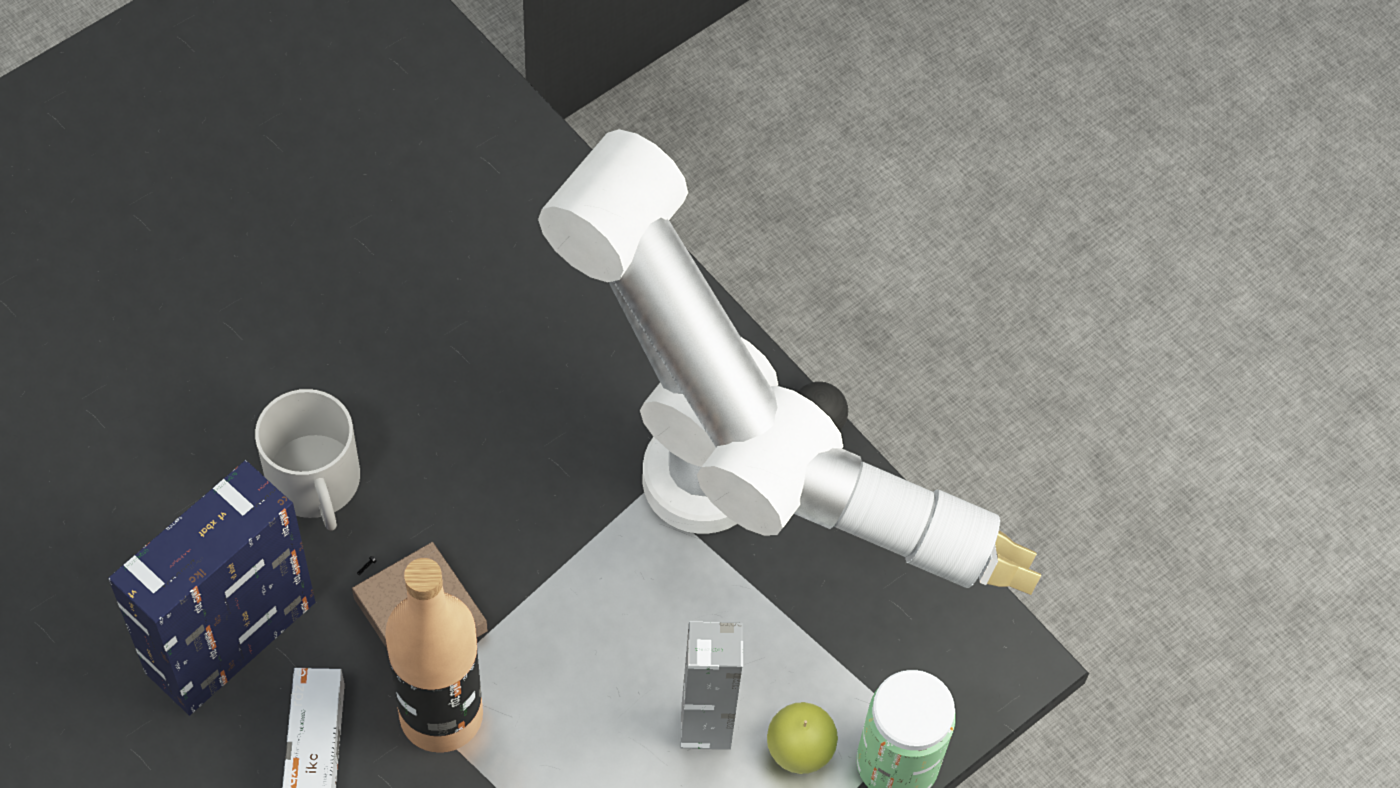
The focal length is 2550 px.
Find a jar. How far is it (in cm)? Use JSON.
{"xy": [906, 732], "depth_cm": 218.8}
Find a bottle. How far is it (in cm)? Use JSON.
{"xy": [434, 662], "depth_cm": 213.7}
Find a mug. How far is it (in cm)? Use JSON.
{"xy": [309, 452], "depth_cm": 244.4}
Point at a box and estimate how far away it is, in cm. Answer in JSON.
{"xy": [215, 587], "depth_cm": 217.8}
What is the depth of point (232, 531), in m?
2.174
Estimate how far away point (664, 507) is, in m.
2.400
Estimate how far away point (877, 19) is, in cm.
357.6
